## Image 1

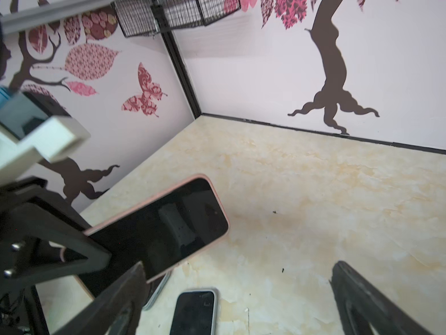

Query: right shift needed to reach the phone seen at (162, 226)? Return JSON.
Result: {"estimate": false}
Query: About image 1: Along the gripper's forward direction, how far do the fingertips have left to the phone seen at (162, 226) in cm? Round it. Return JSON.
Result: {"estimate_cm": 8}
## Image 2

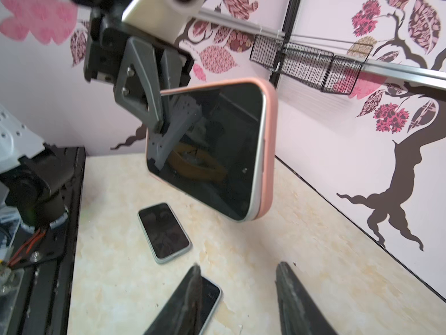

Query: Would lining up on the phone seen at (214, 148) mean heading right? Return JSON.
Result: {"estimate": false}
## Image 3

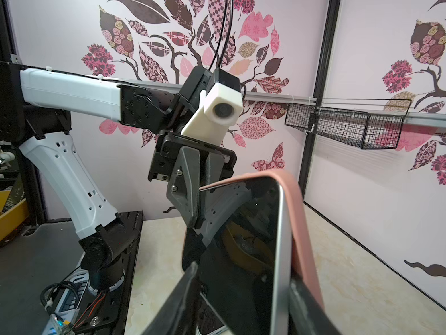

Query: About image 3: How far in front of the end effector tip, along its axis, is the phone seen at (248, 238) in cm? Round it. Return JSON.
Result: {"estimate_cm": 1}
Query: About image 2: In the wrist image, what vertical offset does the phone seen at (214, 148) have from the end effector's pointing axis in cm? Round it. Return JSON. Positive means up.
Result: {"up_cm": 4}
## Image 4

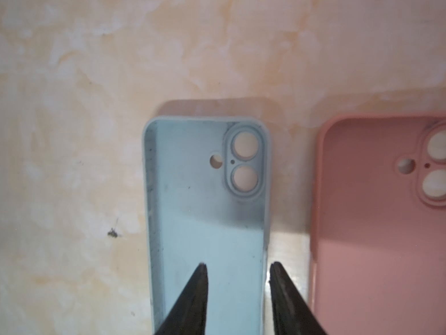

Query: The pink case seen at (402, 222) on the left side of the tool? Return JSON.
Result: {"estimate": false}
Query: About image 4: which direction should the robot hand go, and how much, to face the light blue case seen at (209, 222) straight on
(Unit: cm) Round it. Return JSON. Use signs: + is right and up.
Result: {"right_cm": -2, "up_cm": 1}
